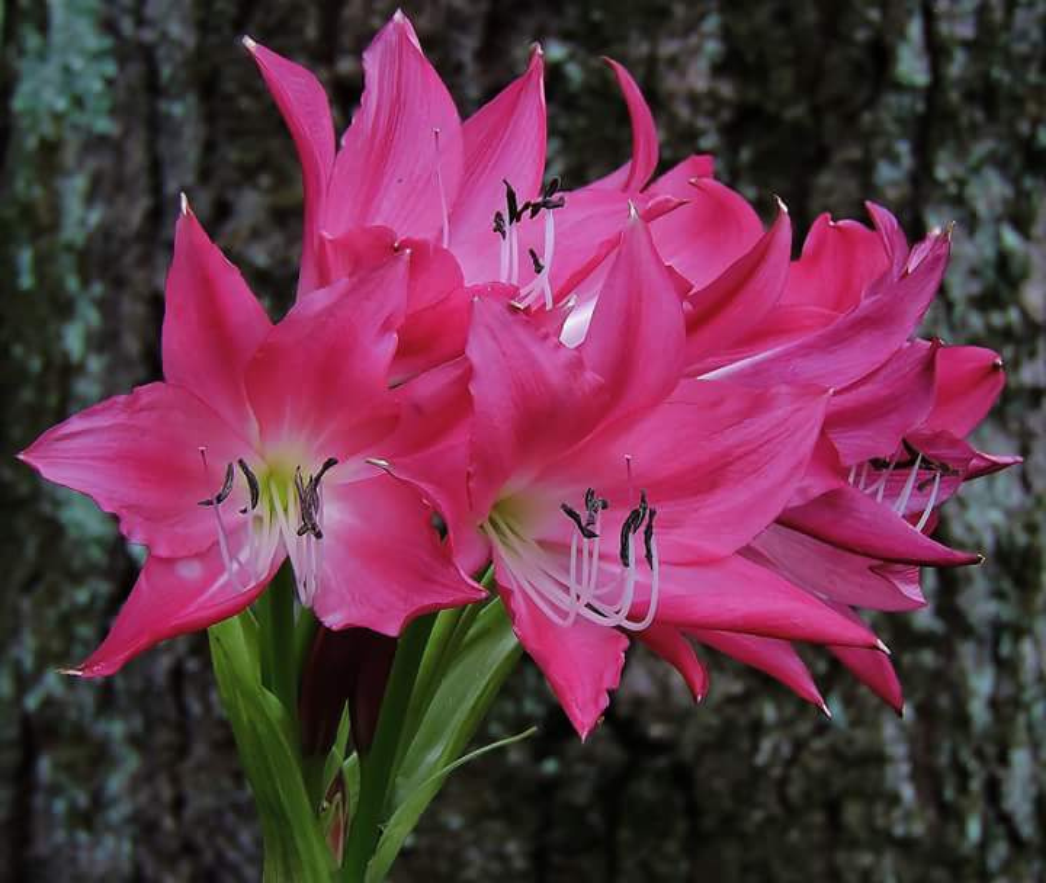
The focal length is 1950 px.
Depth reading at the pink petal at pixel (702, 462)?
That's 46.3 cm.
gripper aperture needed for the pink lily flower at pixel (621, 490)?
Best guess: 10.3 cm.
In the real world, how wide is the lily bouquet at pixel (516, 449)?
I'd put it at 21.3 cm.
From this vantage point, how far off is the green leaf at pixel (448, 725)?
Estimated at 51.7 cm.
Wider than 1 cm? I mean the green leaf at pixel (448, 725). Answer yes or no.
yes
Measure the width of the pink petal at pixel (702, 462) from the image.
I'd put it at 4.2 cm.
